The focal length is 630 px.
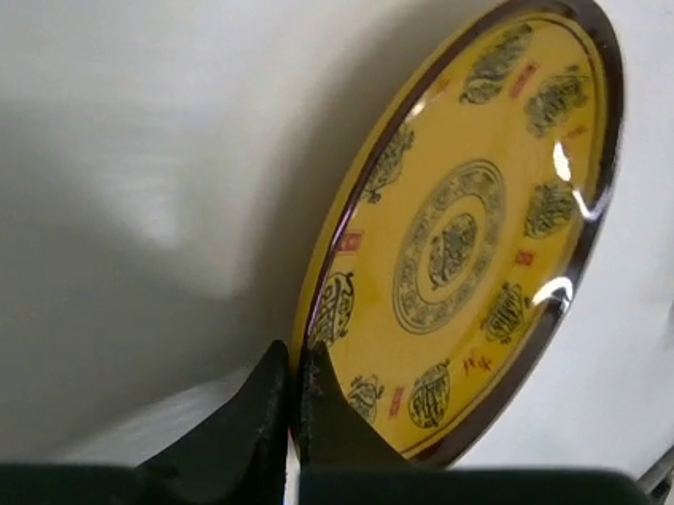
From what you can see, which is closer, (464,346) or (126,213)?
(126,213)

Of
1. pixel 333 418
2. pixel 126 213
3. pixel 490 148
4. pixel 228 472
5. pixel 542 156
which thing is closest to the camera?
pixel 228 472

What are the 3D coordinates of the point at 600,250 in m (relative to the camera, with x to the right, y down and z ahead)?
(0.125, -0.001, 0.298)

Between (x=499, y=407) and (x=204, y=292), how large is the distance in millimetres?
138

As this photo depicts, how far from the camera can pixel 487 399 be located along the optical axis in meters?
0.226

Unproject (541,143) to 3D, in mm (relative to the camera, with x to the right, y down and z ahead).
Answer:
(65, -34, 201)

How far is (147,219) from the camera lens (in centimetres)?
11.9

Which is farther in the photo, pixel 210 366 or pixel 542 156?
pixel 542 156

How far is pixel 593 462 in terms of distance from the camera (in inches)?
17.73

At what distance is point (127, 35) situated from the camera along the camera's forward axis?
0.105 metres

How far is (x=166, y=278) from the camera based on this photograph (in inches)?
4.98

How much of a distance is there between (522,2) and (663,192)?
23.3cm

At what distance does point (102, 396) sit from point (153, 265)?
0.095 feet

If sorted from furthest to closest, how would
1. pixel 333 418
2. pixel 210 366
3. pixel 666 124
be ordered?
pixel 666 124 → pixel 210 366 → pixel 333 418

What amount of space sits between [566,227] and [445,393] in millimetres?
74

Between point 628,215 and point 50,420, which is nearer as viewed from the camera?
point 50,420

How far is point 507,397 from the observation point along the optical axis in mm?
231

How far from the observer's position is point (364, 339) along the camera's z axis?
17.4 cm

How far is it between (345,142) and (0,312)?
83 millimetres

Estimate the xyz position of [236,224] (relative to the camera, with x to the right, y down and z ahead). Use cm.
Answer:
(-2.2, -0.6, 13.5)

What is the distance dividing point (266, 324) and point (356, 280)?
26 mm

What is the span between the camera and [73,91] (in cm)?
10.1

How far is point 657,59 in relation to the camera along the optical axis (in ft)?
0.879
